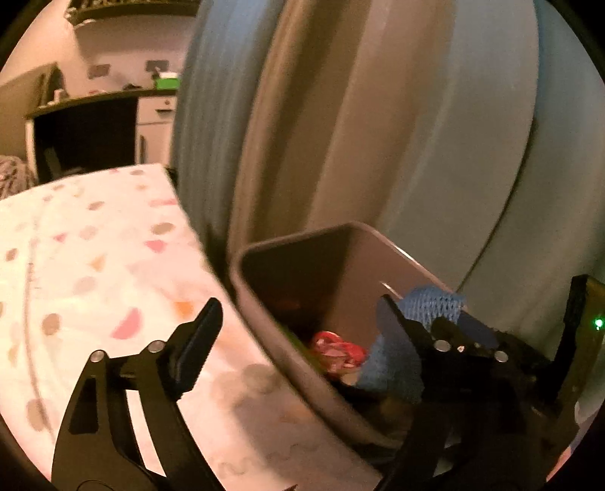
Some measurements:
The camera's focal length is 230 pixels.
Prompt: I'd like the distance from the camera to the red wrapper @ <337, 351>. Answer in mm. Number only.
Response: 316

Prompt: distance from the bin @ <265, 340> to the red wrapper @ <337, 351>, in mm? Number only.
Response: 183

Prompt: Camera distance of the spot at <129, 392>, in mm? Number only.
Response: 108

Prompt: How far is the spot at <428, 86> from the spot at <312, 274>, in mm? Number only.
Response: 315

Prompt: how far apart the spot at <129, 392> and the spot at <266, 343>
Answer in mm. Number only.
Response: 125

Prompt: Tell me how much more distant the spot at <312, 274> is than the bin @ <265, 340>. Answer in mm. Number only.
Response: 148

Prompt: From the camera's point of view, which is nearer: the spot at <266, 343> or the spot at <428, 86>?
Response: spot at <266, 343>

